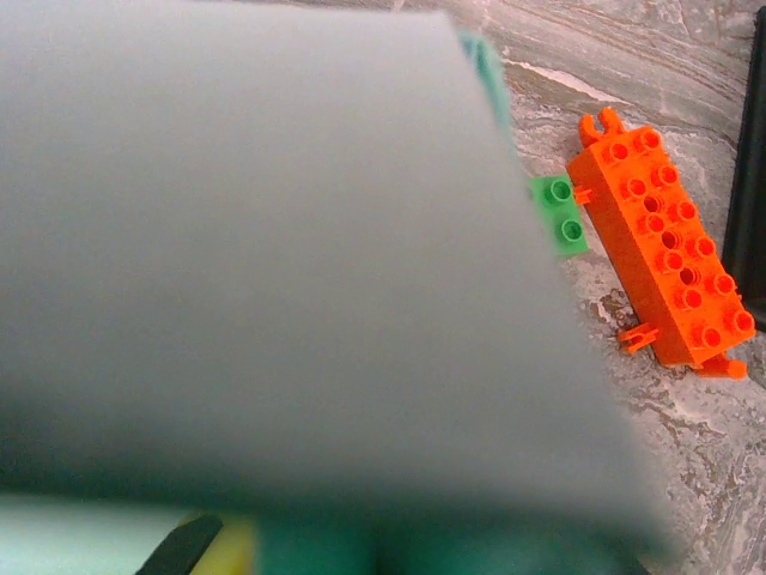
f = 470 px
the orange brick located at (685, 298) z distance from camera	178 mm
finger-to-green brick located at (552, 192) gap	125 mm
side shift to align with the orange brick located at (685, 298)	right 115 mm
